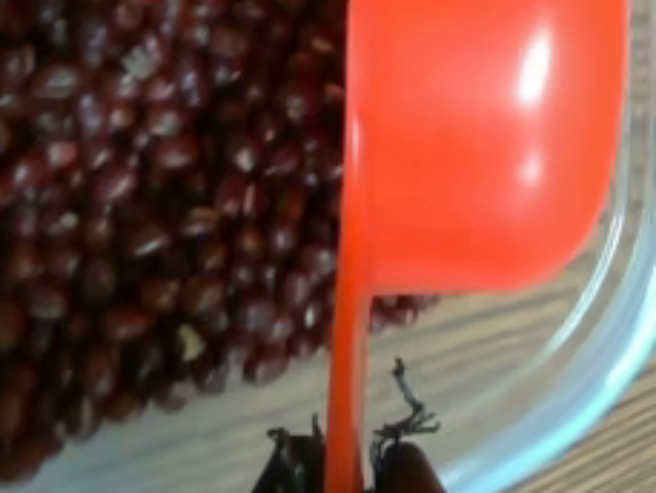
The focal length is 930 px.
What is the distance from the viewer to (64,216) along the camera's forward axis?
0.430ft

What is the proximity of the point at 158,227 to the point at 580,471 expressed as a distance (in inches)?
6.71

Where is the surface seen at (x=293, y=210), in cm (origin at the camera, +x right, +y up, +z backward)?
(-0.5, 0.6, -14.5)

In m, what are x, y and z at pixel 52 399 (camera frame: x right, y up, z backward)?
(-0.038, -0.021, -0.136)

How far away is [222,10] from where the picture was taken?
0.422ft

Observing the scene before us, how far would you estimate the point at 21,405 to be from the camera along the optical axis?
13.2cm

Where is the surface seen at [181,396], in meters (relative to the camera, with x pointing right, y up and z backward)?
(-0.022, -0.023, -0.146)

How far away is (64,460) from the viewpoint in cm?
18.9

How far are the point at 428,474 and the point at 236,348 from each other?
6.6 centimetres

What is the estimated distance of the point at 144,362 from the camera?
5.55 inches

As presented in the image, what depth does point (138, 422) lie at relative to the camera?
0.635ft

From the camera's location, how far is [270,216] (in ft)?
0.47

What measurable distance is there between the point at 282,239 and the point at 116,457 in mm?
74

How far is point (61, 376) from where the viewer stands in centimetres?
13.5

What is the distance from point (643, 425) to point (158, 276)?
0.591 ft

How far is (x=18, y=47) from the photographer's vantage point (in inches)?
4.65
